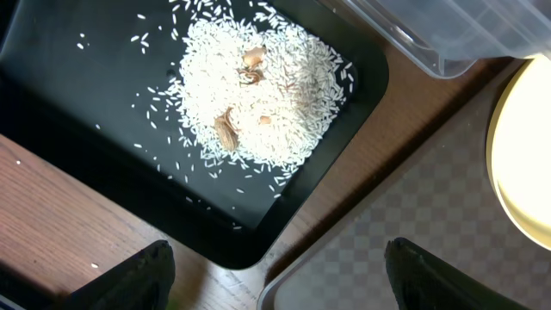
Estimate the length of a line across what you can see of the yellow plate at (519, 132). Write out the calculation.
Physical span ≈ 11.9 cm
Opposite edges: (518, 71), (518, 227)
Span in pixels = 227 − 71 = 156 px
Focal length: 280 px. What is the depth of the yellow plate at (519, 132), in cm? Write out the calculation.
Depth = focal length × physical span ÷ span in pixels = 280 × 11.9 ÷ 156 = 21.4 cm
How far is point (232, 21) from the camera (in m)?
0.20
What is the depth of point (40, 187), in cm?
24.9
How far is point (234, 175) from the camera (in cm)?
23.3
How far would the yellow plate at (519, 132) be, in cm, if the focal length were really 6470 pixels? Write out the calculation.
Depth = focal length × physical span ÷ span in pixels = 6470 × 11.9 ÷ 156 = 493.5 cm
